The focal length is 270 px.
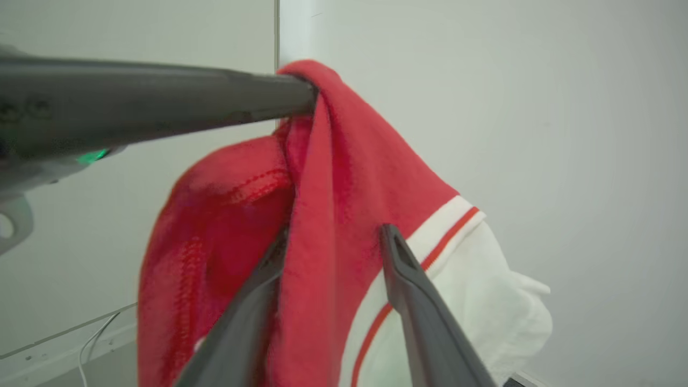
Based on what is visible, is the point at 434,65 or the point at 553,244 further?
the point at 434,65

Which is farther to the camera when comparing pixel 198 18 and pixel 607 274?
pixel 198 18

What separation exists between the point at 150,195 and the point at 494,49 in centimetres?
76.8

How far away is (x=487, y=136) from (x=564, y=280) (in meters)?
0.328

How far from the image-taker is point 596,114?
0.407 metres

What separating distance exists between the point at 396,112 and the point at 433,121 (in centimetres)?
11.3

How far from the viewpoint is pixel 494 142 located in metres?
0.537

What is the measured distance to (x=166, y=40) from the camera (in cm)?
50.4

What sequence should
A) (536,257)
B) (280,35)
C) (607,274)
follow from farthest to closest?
(280,35)
(536,257)
(607,274)

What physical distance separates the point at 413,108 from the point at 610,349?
651mm

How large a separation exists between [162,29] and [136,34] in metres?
0.049

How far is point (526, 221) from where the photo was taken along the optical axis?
0.529 m

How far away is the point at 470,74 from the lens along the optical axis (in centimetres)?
53.6

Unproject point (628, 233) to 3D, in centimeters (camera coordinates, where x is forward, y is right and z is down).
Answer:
(41.3, 48.4, 3.1)

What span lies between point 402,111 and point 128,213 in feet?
2.229

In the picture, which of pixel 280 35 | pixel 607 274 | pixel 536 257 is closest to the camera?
pixel 607 274

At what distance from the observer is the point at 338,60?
783 millimetres

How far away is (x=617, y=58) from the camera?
0.370 metres

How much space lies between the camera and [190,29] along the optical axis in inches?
20.86

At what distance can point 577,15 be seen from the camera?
38.9 cm

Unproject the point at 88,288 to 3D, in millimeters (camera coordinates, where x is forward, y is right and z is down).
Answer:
(533, -535, 158)

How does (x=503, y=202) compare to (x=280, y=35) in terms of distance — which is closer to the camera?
(x=503, y=202)

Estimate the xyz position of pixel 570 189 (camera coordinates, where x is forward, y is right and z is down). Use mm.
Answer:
(462, 418, -46)
